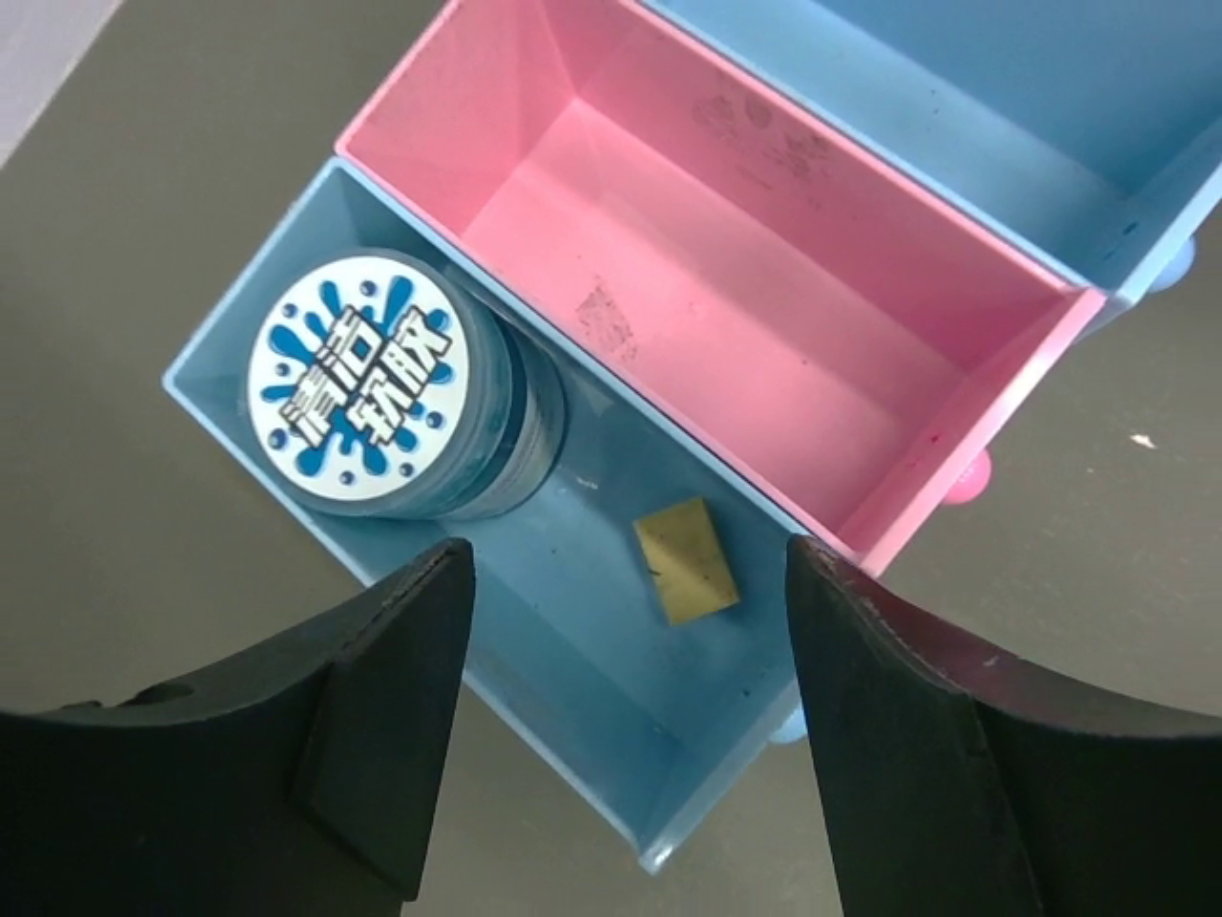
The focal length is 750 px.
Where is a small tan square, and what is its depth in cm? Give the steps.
Position in the image: (684, 560)
Endpoints: (667, 509), (706, 616)
Size in the image = sqrt((706 - 667)^2 + (616 - 509)^2) = 114 px
True size: about 3.2 cm
Depth = focal length * true size / size in the image = 750 * 3.2 / 114 = 21.1 cm
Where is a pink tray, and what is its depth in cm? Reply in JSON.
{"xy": [764, 287], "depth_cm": 23.4}
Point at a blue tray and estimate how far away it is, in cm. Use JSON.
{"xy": [226, 392], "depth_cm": 19.6}
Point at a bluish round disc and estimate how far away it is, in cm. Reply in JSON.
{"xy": [373, 383], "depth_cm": 17.5}
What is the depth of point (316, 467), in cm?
17.5
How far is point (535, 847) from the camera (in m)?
0.23
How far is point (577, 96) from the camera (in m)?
0.25
